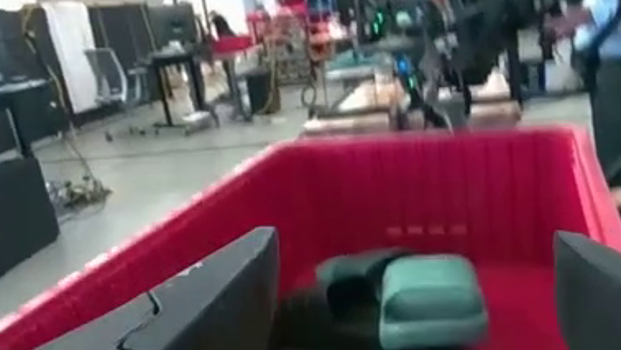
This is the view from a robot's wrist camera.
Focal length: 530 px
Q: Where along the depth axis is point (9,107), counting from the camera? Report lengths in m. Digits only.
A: 3.81
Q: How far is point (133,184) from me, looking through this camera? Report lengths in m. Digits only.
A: 4.63
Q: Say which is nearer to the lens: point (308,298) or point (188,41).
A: point (308,298)
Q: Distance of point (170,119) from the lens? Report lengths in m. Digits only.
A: 6.36
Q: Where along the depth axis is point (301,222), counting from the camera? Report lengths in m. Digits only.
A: 0.81
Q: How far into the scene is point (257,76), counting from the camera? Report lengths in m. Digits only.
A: 5.97
